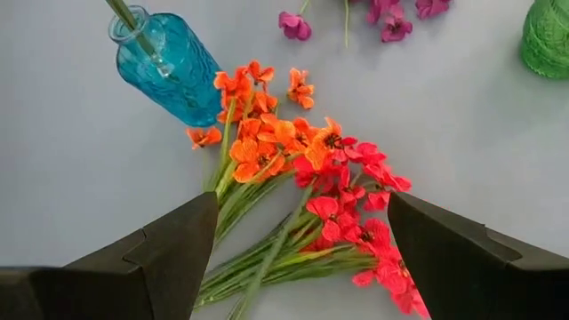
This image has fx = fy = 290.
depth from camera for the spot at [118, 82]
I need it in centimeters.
About 32.4 cm.
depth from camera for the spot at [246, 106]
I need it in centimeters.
About 23.1 cm.
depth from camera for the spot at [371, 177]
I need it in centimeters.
About 22.0 cm.
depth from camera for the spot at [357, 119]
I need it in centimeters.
About 24.7 cm.
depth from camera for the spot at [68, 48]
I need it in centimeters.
About 36.2 cm.
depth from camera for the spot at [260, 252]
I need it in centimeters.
About 21.9 cm.
